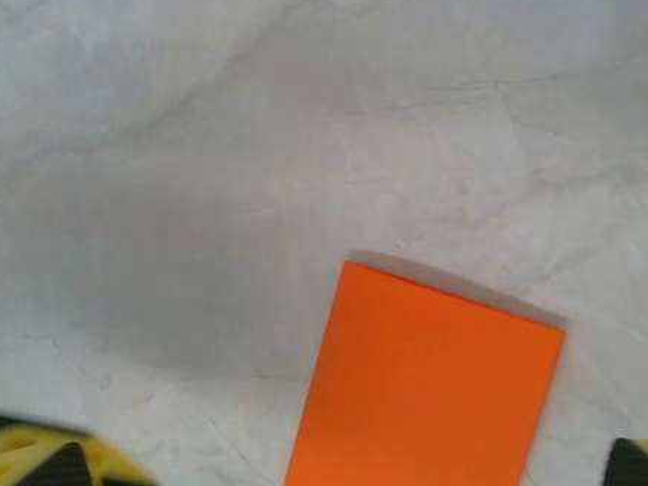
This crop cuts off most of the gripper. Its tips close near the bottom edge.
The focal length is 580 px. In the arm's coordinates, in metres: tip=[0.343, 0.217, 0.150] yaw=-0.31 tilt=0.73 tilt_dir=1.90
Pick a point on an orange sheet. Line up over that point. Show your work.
Orange sheet: pixel (427, 391)
Spot straight below the gripper: (523, 378)
Error right in the picture ≈ -0.038 m
Error up in the picture ≈ -0.007 m
Picture right, in the arm's axes = (cos(yaw), sin(yaw)) = (cos(-0.31), sin(-0.31)) = (0.952, -0.305)
Picture up, in the arm's axes = (-sin(yaw), cos(yaw)) = (0.305, 0.952)
Move = error right × picture right + error up × picture up = -0.038 × (0.952, -0.305) + (-0.007) × (0.305, 0.952) = (-0.038, 0.005) m
Target = tip + move = (0.343, 0.217) + (-0.038, 0.005) = (0.305, 0.222) m
Distance to move = √((-0.038)² + 0.005²) = 0.038 m
Lined up already (within 0.02 m)? 0.038 ≥ 0.02, so no
